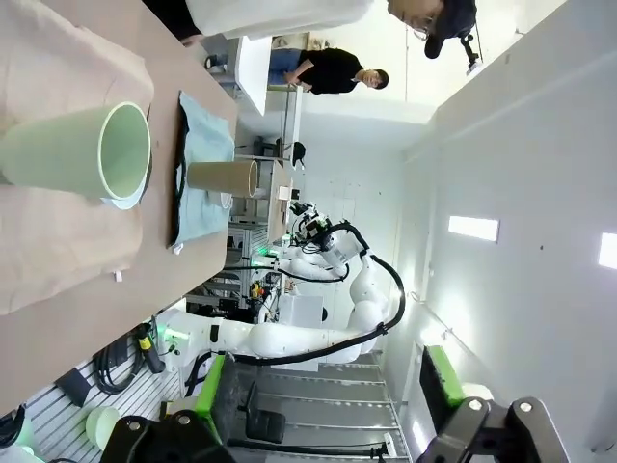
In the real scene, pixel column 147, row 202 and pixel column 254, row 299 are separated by 2.04 m, point to point.
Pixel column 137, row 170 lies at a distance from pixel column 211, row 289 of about 2.89 m.
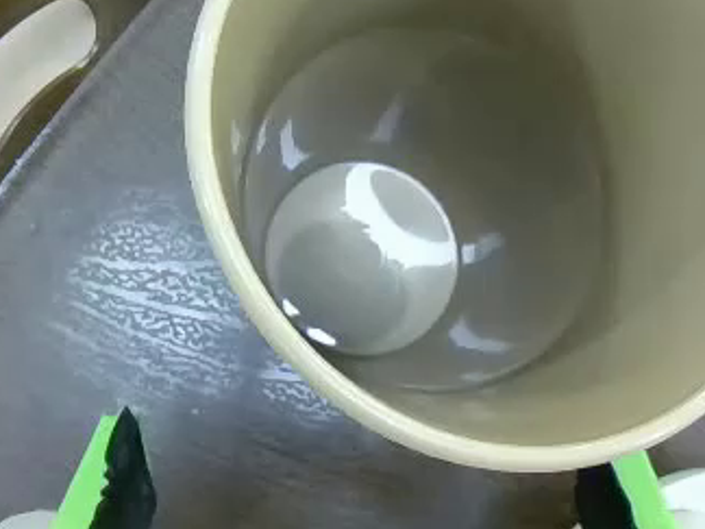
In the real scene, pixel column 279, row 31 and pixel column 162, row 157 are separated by 0.13 m, point to point.
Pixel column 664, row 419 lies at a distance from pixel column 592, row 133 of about 0.08 m.
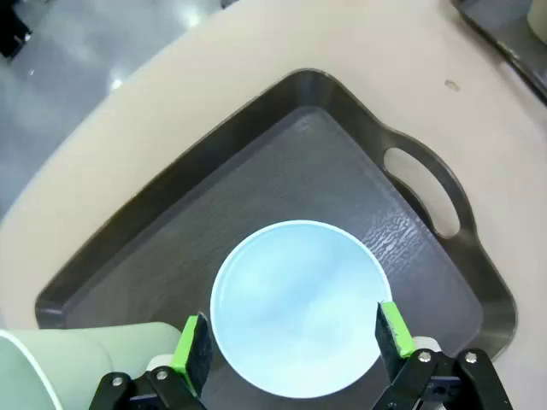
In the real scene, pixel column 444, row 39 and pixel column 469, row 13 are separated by 0.06 m, point to point.
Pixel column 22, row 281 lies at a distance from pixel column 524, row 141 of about 0.59 m.
